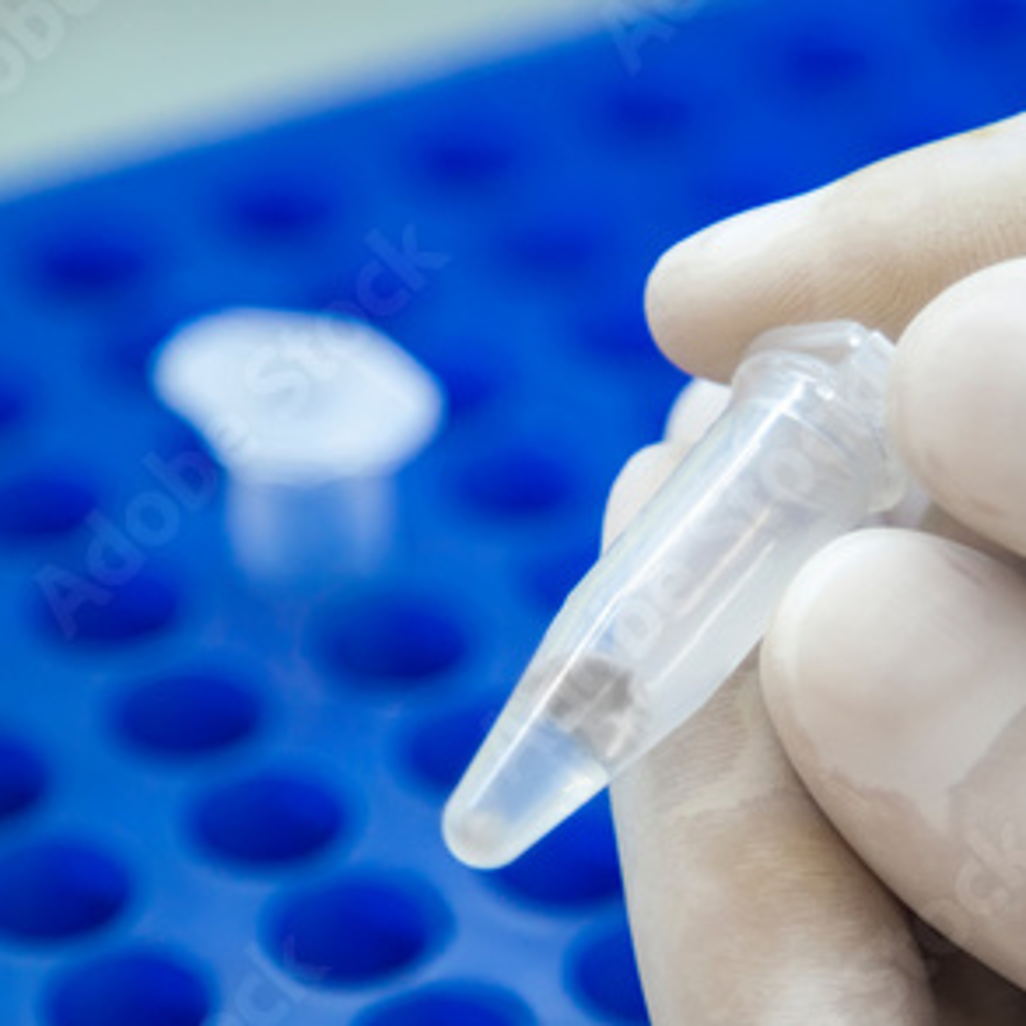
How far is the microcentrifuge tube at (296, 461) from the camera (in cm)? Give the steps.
Edge pixels: (157, 392), (442, 394)
True size ≈ 2.2 cm
Size in the image = √((442 - 157)² + (394 - 392)²) = 285 px
Focal length ≈ 4470 px
Distance from the camera = focal length · true size / size in the image = 4470 · 2.2 / 285 = 34.5 cm
